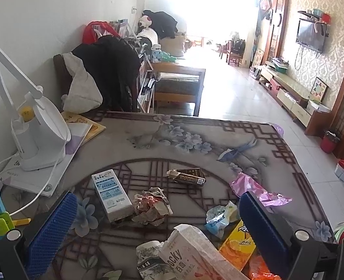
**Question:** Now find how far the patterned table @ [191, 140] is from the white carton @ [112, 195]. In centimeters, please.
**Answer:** about 31.9 cm

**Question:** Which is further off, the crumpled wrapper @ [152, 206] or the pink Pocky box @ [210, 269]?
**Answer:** the crumpled wrapper

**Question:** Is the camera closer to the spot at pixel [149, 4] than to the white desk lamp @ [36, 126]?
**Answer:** no

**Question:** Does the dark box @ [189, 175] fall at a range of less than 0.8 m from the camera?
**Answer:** yes

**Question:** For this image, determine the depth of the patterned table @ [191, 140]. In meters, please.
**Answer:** about 0.614 m

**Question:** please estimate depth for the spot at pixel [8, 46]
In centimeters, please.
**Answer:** about 36.9 cm

